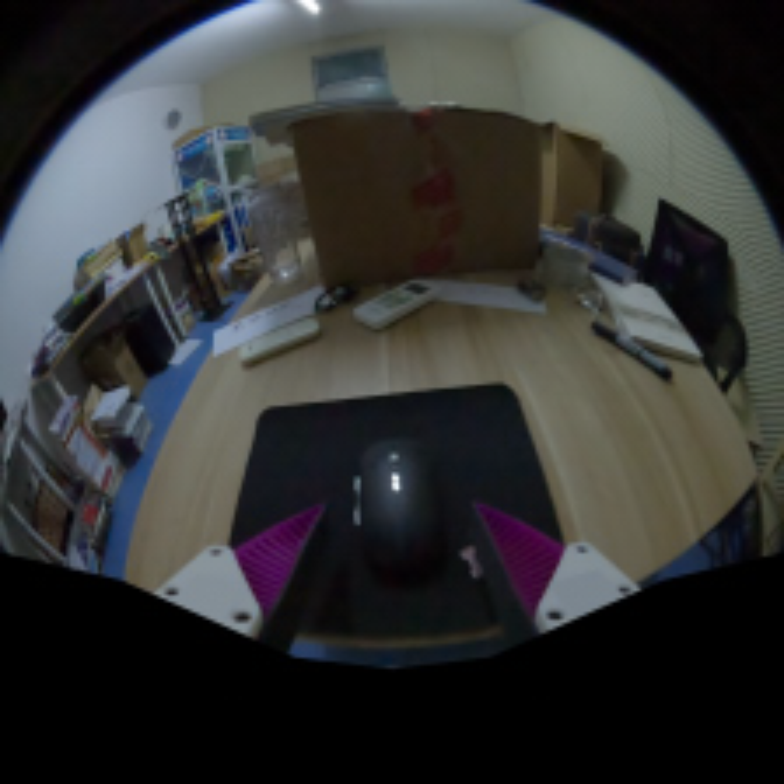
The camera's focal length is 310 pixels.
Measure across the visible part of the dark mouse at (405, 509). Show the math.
Physical size ≈ 4.5 cm
Opposite edges: (362, 517), (435, 505)
Size in pixels = √((435 - 362)² + (517 - 505)²) = 74 px
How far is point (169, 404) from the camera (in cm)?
142.8
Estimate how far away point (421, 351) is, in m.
0.358
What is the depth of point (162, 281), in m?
1.690
